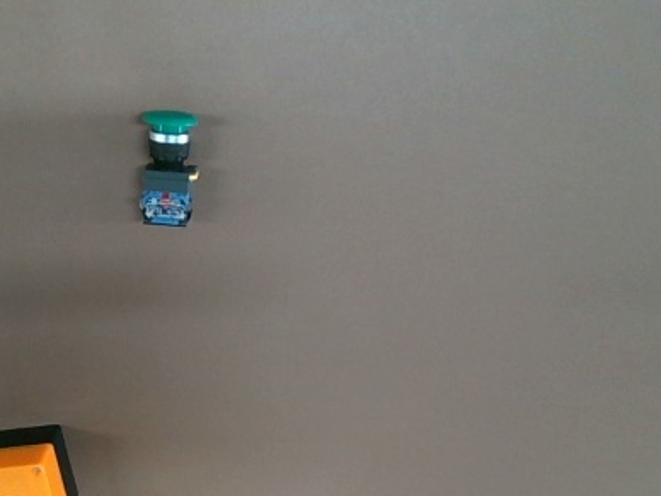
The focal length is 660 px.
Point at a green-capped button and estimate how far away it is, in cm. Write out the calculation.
Position in the image: (164, 121)
Opposite edges: (145, 122), (196, 122)
Size in pixels = 196 - 145 = 51 px
Real size ≈ 3.5 cm
Depth = focal length × real size / size in pixels = 660 × 3.5 / 51 = 45.3 cm
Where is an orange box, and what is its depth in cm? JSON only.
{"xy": [17, 488], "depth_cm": 52.3}
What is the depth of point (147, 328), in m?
0.540
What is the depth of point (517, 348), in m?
0.555
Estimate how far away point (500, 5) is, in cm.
45.3
